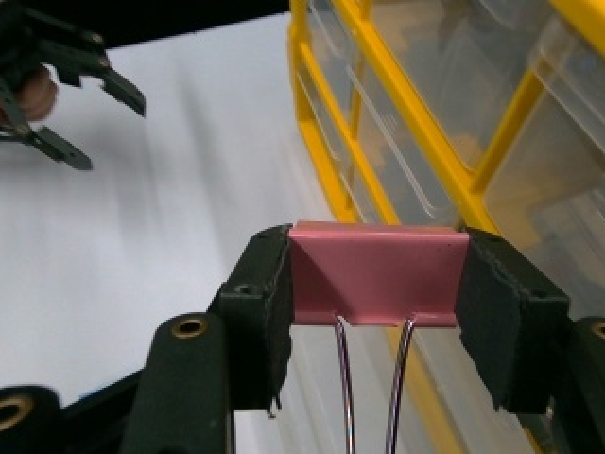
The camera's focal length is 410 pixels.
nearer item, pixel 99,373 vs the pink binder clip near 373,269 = The pink binder clip near 373,269
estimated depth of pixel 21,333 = 36.8 cm
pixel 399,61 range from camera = 20.0 cm
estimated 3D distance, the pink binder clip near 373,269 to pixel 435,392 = 25.6 cm
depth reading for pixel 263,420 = 32.3 cm
